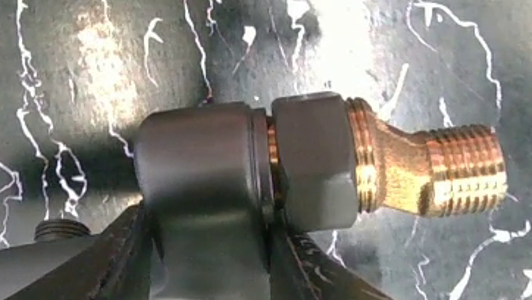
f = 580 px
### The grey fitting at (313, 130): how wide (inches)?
0.6 in

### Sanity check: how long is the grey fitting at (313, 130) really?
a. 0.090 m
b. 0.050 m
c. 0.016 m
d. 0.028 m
d

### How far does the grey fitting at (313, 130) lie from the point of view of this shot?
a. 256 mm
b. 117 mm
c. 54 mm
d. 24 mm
b

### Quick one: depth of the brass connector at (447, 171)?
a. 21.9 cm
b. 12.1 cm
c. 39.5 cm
b

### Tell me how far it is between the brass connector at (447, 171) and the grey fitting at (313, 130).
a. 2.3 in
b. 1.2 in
b

